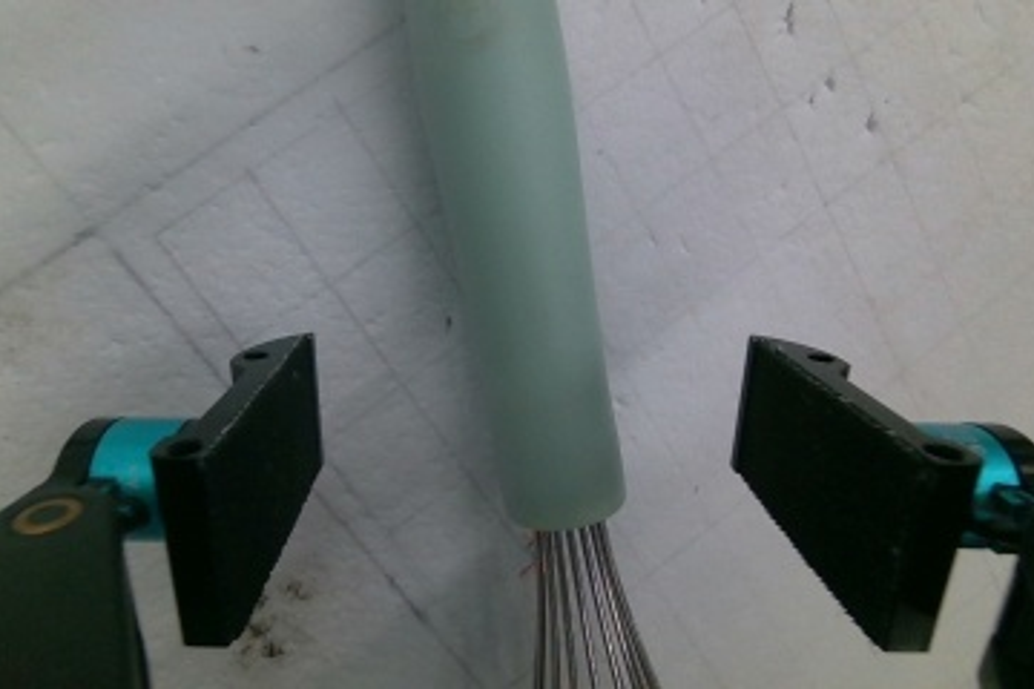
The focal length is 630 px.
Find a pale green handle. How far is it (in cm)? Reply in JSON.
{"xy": [486, 41], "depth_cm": 9.3}
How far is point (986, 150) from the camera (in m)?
0.144
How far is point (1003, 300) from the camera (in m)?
0.152
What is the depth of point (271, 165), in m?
0.108
